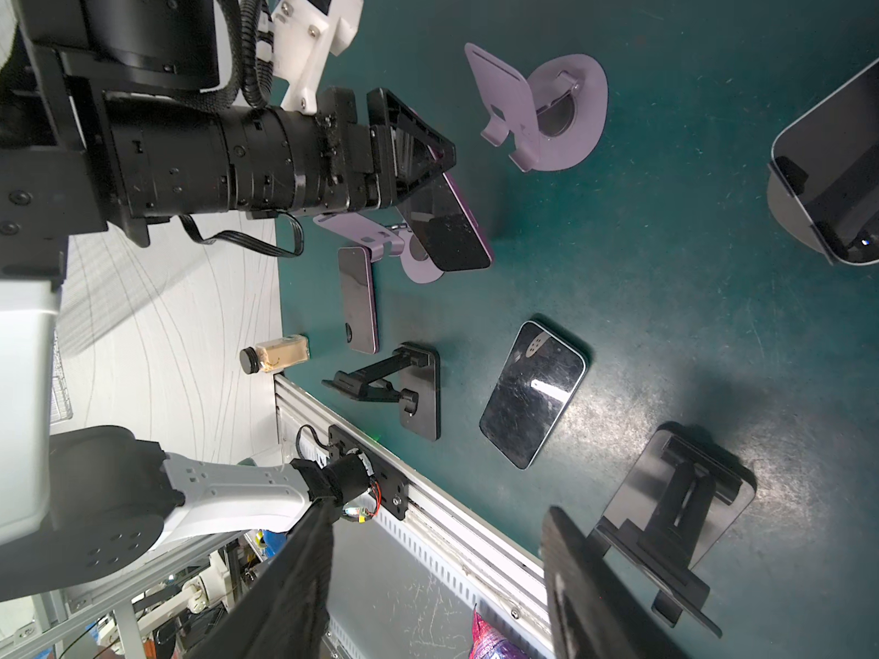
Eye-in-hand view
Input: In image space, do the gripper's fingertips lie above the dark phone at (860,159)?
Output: no
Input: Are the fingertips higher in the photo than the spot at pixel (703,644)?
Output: yes
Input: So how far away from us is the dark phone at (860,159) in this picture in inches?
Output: 7 inches
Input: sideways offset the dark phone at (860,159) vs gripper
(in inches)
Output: 8 inches right
